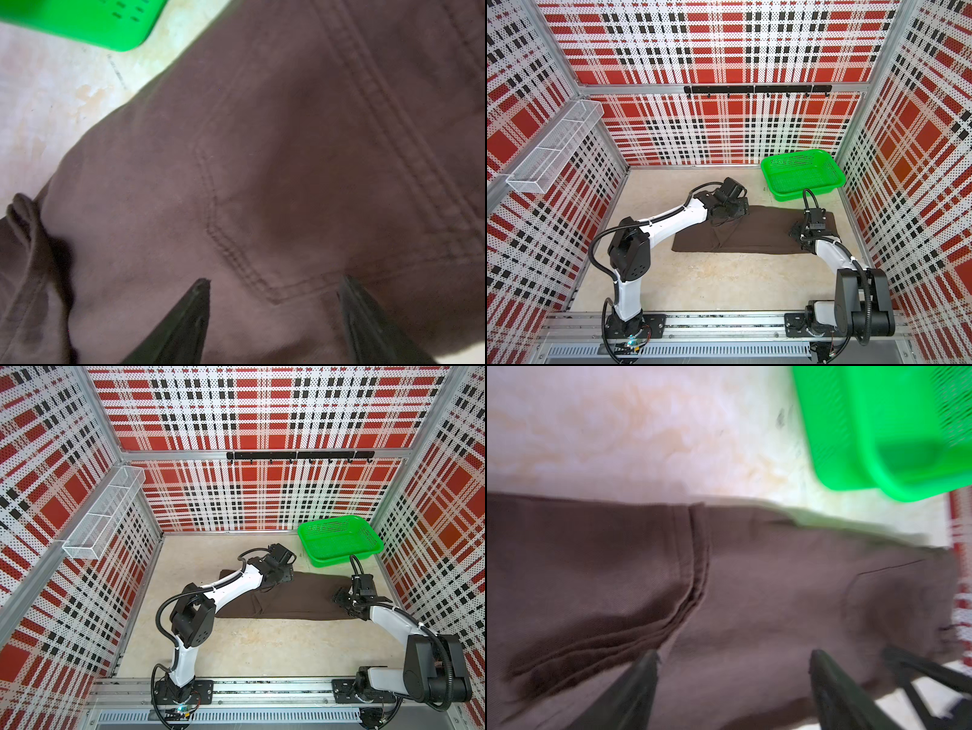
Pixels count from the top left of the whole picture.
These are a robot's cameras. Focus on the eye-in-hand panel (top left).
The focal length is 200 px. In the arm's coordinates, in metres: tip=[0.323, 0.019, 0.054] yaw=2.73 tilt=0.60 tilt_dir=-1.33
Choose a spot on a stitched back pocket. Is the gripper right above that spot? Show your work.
Stitched back pocket: pixel (326, 188)
Going straight down, the gripper lands at: (289, 274)
Error right in the image ≈ 0.020 m
Error up in the image ≈ 0.046 m
Image right, in the arm's axes = (cos(yaw), sin(yaw)) = (cos(2.73), sin(2.73)) = (-0.916, 0.400)
Image up, in the arm's axes = (-sin(yaw), cos(yaw)) = (-0.400, -0.916)
Move = error right × image right + error up × image up = 0.020 × (-0.916, 0.400) + 0.046 × (-0.400, -0.916) = (-0.037, -0.034) m
Target = tip + move = (0.323, 0.019) + (-0.037, -0.034) = (0.286, -0.015) m
Length of the move = √((-0.037)² + (-0.034)²) = 0.050 m
Lined up (within 0.02 m)? 0.050 ≥ 0.02, so no
